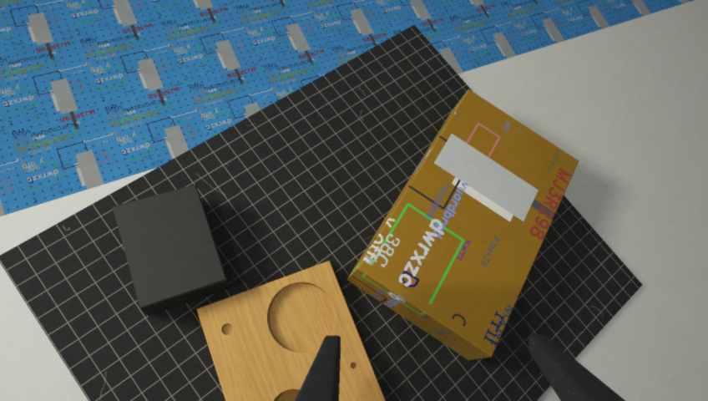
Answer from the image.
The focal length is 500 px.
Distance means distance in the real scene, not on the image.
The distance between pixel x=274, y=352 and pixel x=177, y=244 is 4 in.
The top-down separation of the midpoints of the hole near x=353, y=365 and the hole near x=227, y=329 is 3 in.
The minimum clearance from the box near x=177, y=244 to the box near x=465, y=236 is 3 in.
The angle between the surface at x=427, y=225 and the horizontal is 0°.
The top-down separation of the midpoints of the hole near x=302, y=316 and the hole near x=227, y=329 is 2 in.
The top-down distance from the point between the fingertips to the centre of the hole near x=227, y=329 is 3 in.
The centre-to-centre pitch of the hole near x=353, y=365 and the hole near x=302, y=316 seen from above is 2 in.
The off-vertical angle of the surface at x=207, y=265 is 90°.
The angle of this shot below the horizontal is 66°.
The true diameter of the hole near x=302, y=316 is 2 in.
